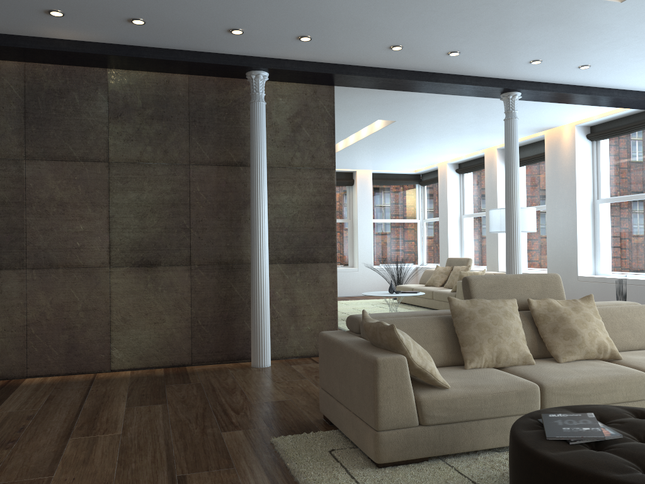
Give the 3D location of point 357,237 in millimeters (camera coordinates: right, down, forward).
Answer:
(836, -98, 13357)

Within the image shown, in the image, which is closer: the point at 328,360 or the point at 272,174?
the point at 328,360

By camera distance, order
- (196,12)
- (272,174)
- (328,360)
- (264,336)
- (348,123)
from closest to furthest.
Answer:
(328,360) → (196,12) → (264,336) → (272,174) → (348,123)

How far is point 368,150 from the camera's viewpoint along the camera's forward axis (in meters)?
10.6

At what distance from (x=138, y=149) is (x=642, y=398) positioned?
463cm

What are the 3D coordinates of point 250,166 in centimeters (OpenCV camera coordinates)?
(-74, -78, 575)

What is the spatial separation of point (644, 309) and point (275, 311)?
333cm

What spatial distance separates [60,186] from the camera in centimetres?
522

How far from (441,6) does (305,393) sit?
3.19 meters

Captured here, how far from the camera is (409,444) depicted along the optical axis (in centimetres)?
289

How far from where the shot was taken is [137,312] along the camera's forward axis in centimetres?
540

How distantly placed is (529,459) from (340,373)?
1.37 metres

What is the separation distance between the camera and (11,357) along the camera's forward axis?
200 inches

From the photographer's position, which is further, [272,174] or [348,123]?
[348,123]

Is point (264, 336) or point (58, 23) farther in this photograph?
point (264, 336)

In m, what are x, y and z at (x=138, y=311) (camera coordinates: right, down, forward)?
(-1.78, 0.67, 5.41)

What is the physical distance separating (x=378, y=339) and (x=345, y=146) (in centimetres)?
756

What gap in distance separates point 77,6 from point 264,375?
3.39 meters

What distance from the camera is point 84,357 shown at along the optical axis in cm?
525

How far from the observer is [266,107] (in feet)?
19.1

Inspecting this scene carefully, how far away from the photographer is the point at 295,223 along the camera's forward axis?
588 cm

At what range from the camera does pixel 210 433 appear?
11.5 ft

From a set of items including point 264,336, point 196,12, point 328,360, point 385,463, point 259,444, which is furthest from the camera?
point 264,336
